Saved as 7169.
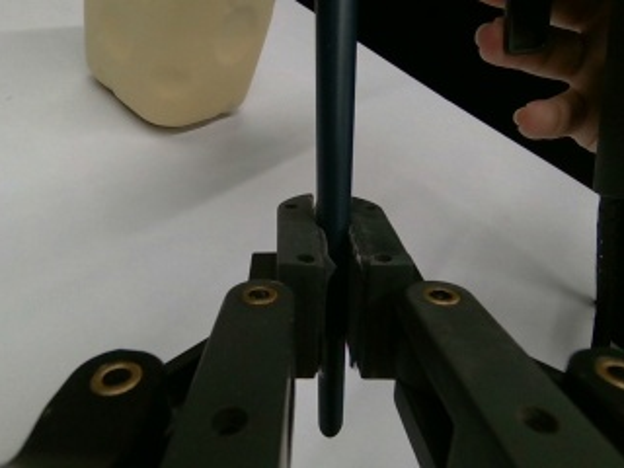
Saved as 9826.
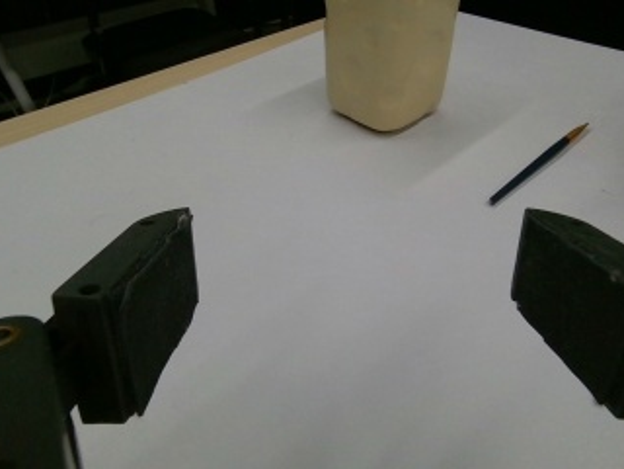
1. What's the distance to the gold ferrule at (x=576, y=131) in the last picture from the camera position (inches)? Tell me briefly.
Close to 13.3 inches.
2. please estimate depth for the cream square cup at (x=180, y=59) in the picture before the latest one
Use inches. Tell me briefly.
Roughly 8.7 inches.
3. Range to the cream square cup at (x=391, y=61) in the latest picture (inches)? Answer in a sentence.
It's 12.2 inches away.
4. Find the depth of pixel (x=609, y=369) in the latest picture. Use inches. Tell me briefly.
Depth: 2.9 inches.
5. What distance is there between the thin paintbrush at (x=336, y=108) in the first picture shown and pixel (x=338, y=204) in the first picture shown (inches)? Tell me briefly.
roughly 0.8 inches
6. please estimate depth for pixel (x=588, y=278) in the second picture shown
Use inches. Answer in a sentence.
That's 3.0 inches.
